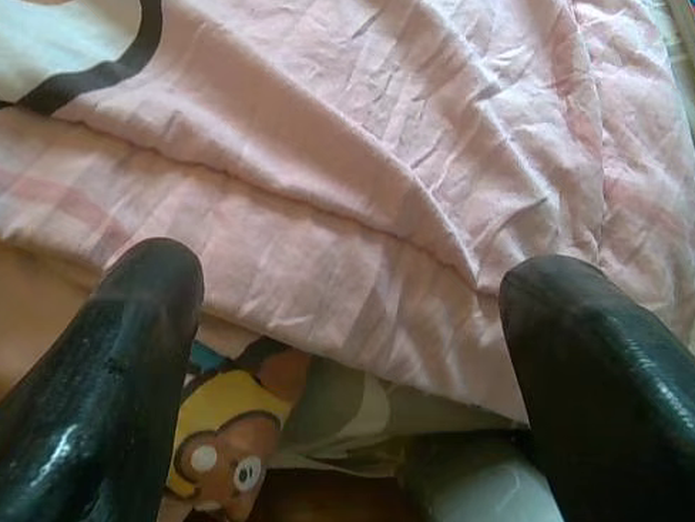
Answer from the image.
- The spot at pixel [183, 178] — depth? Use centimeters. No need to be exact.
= 21
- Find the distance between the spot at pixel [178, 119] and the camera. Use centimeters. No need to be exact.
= 21
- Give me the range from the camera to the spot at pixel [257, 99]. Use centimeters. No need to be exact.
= 22
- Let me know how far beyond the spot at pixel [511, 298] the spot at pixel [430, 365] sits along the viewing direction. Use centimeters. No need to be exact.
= 15
